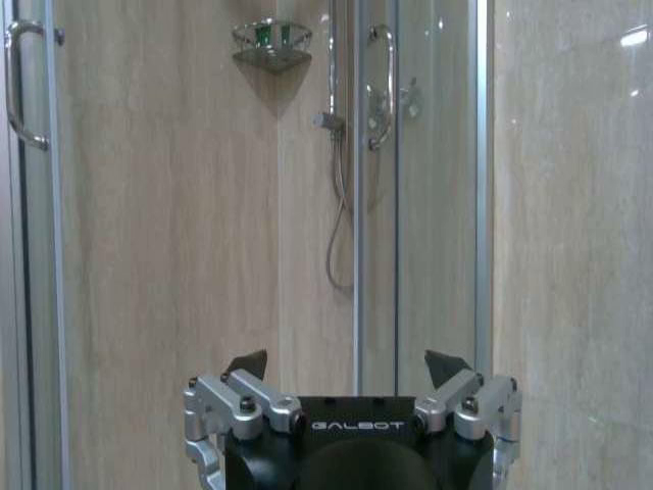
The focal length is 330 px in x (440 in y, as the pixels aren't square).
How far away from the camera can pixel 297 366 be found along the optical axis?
1385 millimetres

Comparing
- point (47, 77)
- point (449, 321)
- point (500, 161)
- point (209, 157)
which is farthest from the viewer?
point (209, 157)

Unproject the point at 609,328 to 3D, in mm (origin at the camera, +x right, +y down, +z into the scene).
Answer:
(580, 123, 687)

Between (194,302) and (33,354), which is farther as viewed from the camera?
(194,302)

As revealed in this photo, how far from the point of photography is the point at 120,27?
105.4cm

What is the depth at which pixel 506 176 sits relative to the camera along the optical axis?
818mm

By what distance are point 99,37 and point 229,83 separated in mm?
429

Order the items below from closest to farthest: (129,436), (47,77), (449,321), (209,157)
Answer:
1. (47,77)
2. (449,321)
3. (129,436)
4. (209,157)

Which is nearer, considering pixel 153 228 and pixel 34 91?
pixel 34 91

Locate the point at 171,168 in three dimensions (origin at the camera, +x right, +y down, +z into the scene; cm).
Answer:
(-55.2, -21.2, 117.1)

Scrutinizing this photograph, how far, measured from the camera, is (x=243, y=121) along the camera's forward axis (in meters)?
1.361

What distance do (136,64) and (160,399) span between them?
0.845 m

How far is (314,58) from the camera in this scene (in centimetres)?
132.1

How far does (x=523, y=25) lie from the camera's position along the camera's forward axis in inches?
30.95

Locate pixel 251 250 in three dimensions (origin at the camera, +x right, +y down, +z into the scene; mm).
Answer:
(-324, 3, 1397)

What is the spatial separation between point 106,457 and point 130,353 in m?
0.242

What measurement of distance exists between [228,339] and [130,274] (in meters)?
0.405

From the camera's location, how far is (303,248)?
136.0 cm

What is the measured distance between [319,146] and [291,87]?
0.900 feet

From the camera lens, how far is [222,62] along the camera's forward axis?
1.297 meters

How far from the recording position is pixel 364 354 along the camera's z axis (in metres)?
0.594

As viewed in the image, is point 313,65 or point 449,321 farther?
point 313,65

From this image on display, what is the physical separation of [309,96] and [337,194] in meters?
0.346
